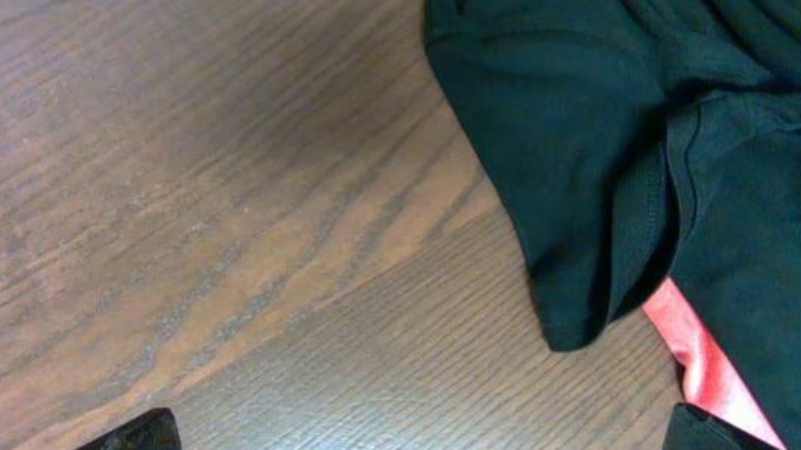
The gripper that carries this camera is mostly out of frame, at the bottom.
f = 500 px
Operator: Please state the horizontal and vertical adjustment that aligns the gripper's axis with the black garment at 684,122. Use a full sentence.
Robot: To line the gripper up with the black garment at 684,122 in its own frame, it should move 12.7cm to the right and 3.7cm up.
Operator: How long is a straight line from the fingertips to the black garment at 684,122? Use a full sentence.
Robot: The black garment at 684,122 sits 21.7cm from the gripper's fingertips.
